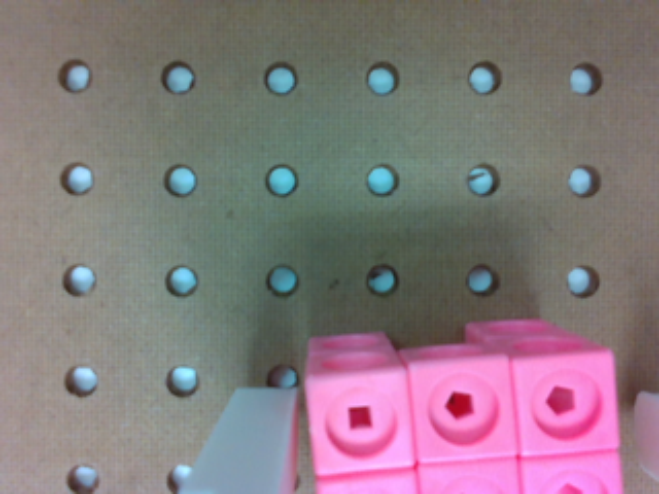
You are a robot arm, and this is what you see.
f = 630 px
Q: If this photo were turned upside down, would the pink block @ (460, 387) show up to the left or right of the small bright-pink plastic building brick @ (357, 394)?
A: left
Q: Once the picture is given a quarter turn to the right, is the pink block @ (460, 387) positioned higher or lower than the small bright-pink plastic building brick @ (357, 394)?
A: lower
